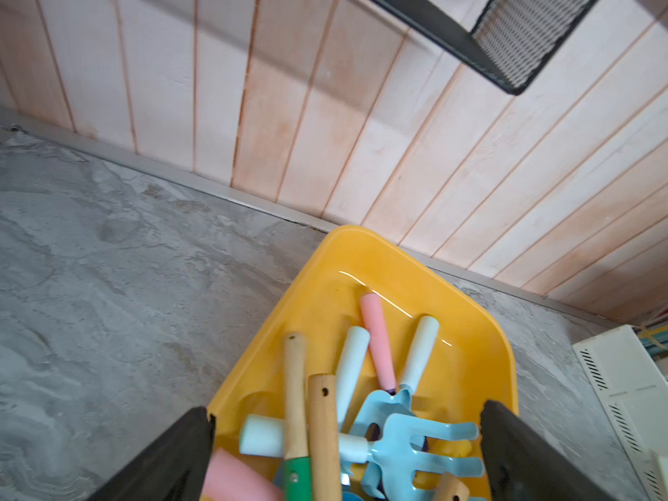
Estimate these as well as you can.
From the end effector fingertips to the pink handle at pixel (370, 301) it is 23.2 centimetres.
With the gripper as reference, the shallow yellow plastic tray at pixel (356, 265) sits to the right.
To be in line with the round-ended wooden handle at pixel (294, 340), the fingertips should slide 4.3 centimetres left.
The shallow yellow plastic tray at pixel (356, 265) lies ahead of the gripper tips, along the gripper axis, by 24.6 centimetres.
Depth-wise, along the approach, the round-ended wooden handle at pixel (294, 340) lies in front of the fingers by 12.2 centimetres.
